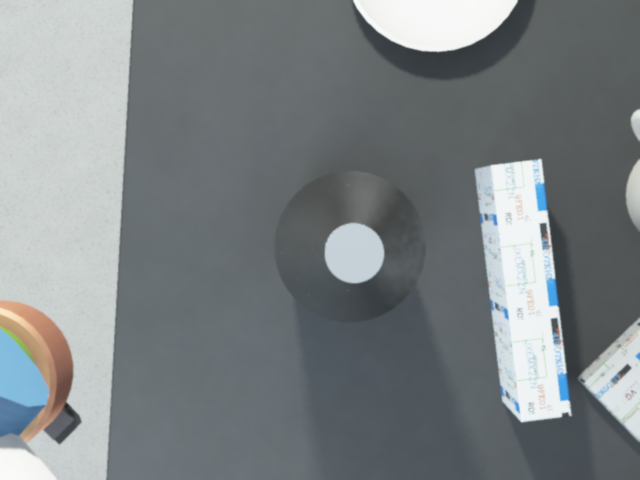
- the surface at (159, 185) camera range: 86 centimetres
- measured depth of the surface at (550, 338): 78 centimetres
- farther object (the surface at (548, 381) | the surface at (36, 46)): the surface at (36, 46)
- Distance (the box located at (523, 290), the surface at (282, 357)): 20 centimetres
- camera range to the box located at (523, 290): 78 centimetres
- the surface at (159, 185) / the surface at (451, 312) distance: 25 centimetres
